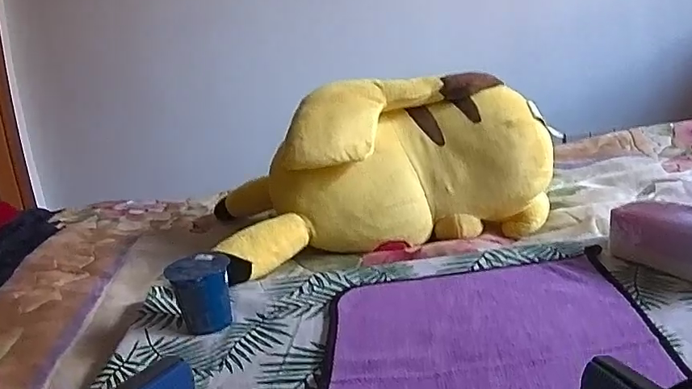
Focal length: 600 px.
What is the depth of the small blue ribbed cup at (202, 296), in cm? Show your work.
Real span ≈ 7.8 cm
Endpoints: (192, 256), (213, 333)
Span in the image = √((213 − 192)² + (333 − 256)²) = 80 px
Distance from the camera = focal length × real span ÷ span in the image = 600 × 7.8 ÷ 80 = 58.5 cm
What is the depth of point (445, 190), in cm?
75.5
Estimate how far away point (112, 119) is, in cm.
168.9
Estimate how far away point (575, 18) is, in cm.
164.5
